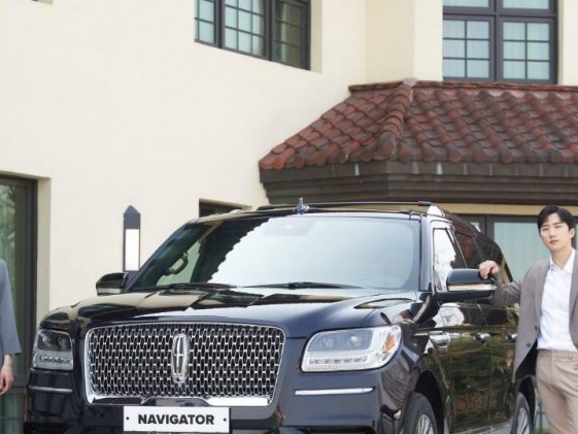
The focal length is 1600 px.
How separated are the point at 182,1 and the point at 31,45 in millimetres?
2364

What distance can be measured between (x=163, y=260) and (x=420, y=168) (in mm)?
6896

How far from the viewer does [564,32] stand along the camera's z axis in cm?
1899

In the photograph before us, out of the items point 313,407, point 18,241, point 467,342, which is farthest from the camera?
point 18,241

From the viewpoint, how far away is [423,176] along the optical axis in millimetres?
16482

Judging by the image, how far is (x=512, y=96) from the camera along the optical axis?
1833 cm

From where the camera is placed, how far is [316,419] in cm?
794

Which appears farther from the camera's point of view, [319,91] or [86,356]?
[319,91]

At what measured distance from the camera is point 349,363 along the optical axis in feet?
26.4

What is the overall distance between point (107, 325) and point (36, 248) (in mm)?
6511

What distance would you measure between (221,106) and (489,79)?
3857mm

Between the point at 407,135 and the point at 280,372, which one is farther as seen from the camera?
the point at 407,135

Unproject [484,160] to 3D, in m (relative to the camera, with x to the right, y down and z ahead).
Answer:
(2.01, -0.58, 16.52)

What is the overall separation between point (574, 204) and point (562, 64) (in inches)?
82.2

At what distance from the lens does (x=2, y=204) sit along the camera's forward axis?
572 inches

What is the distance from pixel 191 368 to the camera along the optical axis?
817cm

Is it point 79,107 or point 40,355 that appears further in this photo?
point 79,107

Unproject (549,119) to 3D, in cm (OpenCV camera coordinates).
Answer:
(287, -108, 1770)

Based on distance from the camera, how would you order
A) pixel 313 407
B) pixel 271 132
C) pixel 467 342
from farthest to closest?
pixel 271 132, pixel 467 342, pixel 313 407

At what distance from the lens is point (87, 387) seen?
27.4ft

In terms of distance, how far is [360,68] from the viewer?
1901 centimetres

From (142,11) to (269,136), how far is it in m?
2.38

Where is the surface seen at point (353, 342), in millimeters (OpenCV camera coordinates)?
(328, 635, 8086)
